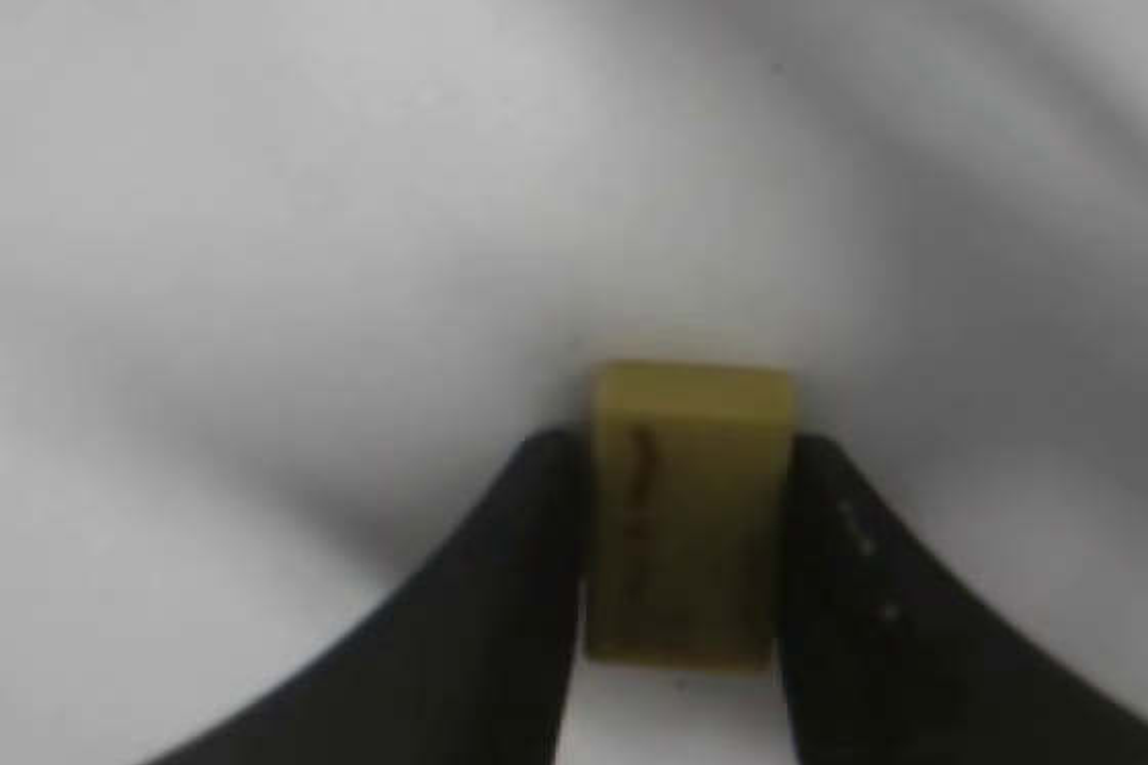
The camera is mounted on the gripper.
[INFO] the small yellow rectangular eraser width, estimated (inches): 0.8
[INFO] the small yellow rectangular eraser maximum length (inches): 1.3
